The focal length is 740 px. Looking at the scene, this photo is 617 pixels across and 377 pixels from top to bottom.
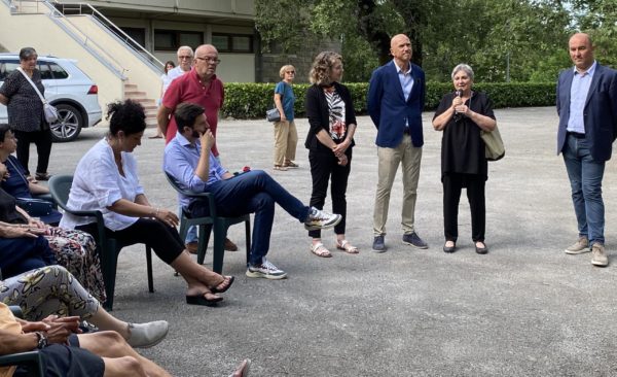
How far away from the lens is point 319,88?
671 centimetres

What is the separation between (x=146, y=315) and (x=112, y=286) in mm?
303

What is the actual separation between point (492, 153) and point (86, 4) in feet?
71.5

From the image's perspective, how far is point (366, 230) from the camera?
25.5 ft

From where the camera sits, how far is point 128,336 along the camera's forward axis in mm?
3994

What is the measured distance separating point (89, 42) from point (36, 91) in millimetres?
14938

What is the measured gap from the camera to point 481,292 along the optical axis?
18.3 ft

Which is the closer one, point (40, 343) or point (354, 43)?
point (40, 343)

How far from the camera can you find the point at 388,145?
22.4 feet

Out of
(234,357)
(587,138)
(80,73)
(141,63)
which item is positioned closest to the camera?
(234,357)

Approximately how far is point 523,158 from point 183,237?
976 cm

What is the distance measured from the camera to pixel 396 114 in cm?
680

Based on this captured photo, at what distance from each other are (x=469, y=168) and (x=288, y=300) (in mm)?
2285

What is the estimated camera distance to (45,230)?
15.2 ft

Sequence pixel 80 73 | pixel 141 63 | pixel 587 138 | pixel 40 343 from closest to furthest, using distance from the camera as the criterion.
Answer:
1. pixel 40 343
2. pixel 587 138
3. pixel 80 73
4. pixel 141 63

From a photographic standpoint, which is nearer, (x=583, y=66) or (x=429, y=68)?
(x=583, y=66)

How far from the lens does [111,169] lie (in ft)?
16.7

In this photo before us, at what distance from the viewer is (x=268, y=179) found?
19.2 ft

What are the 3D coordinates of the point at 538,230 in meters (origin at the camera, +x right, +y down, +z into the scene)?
(2.39, 0.43, 7.75)

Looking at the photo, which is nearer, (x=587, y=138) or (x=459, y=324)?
(x=459, y=324)

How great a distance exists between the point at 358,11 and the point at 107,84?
10.9m

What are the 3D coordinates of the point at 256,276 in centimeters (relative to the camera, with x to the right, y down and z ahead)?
(-42, 70, 596)

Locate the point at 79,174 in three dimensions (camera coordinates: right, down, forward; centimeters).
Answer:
(-156, -9, 509)
